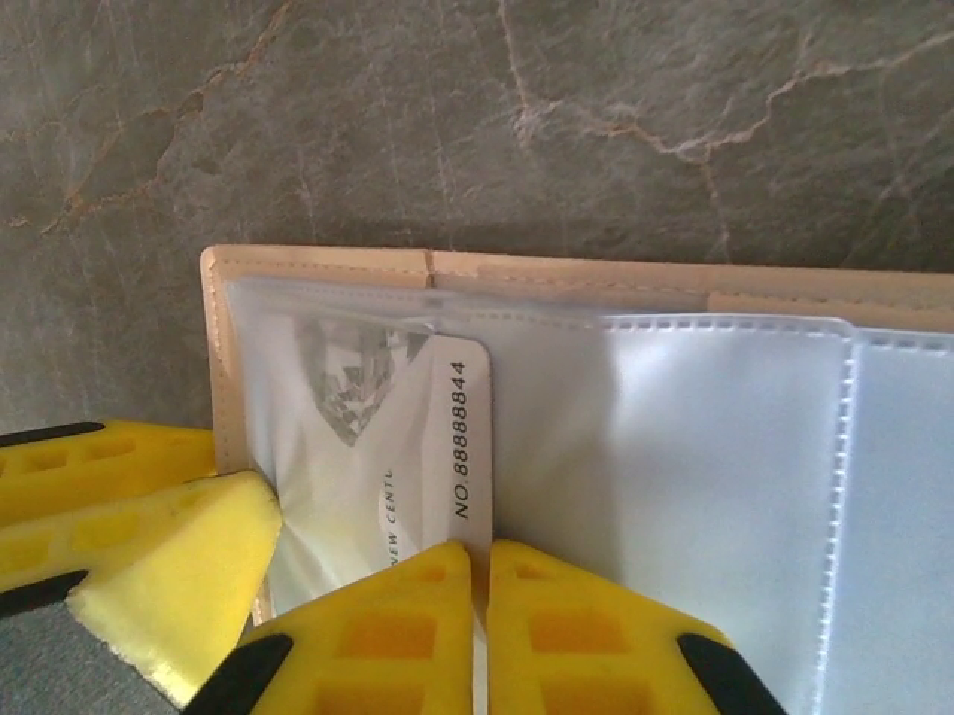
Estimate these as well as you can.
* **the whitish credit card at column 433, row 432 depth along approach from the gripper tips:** 1 centimetre
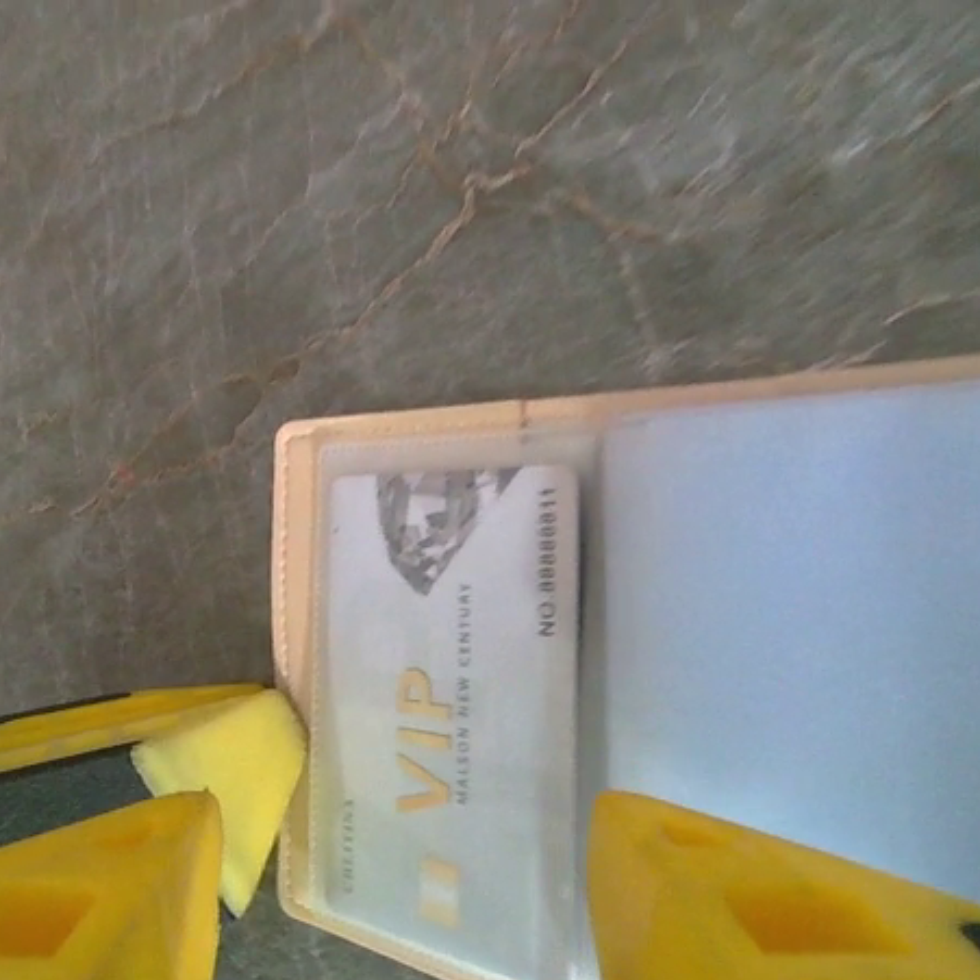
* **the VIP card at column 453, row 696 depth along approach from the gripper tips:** 5 centimetres
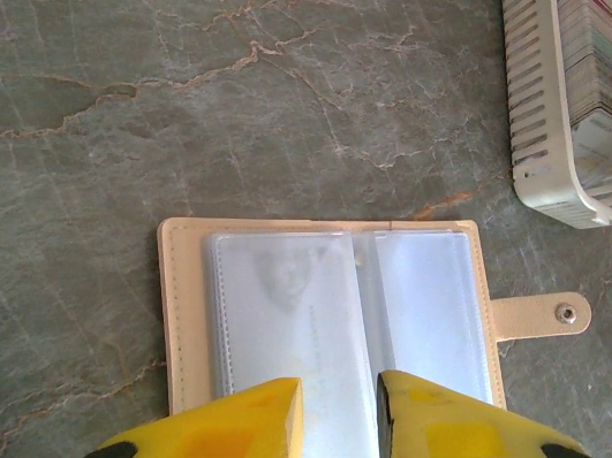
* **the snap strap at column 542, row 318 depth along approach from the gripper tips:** 12 centimetres
